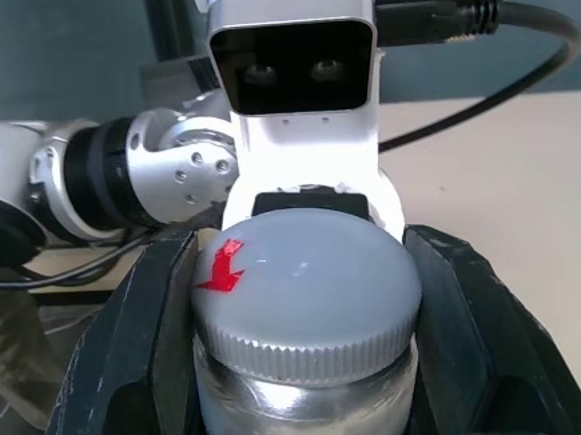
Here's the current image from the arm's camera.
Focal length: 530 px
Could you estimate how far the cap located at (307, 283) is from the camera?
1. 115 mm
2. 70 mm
1
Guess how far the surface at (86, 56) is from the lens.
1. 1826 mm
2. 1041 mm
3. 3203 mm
2
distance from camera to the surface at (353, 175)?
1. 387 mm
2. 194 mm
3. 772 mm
2
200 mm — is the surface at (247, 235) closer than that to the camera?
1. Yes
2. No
1
